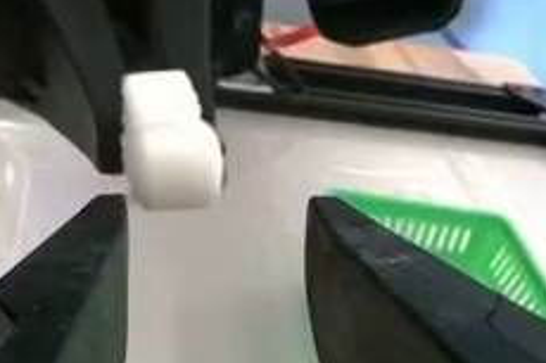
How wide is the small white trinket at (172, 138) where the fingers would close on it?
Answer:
It measures about 0.6 in.
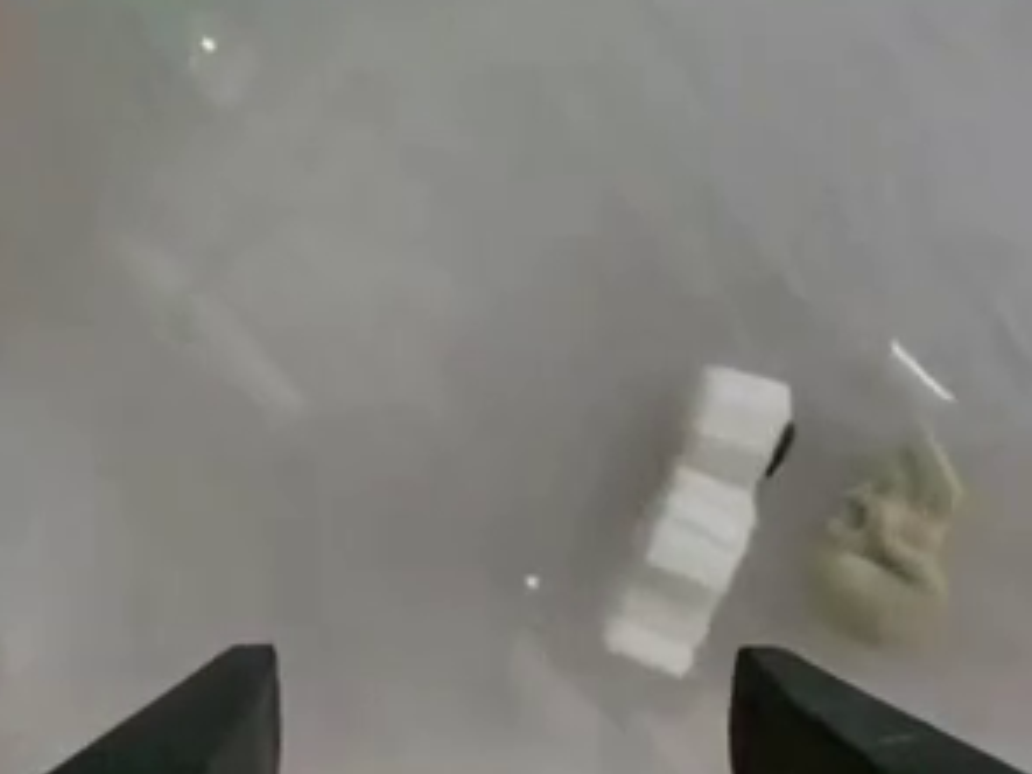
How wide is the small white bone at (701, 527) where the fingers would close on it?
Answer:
It measures about 0.5 in.
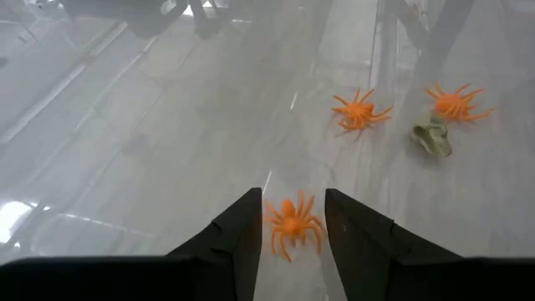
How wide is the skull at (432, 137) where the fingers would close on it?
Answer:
It measures about 0.7 in.
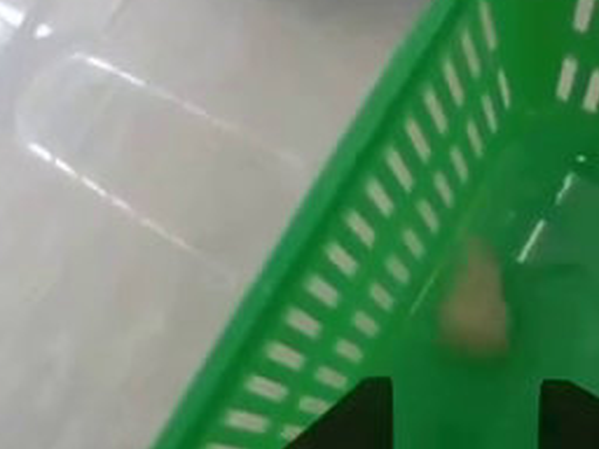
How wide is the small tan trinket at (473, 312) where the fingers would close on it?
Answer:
It measures about 0.5 in.
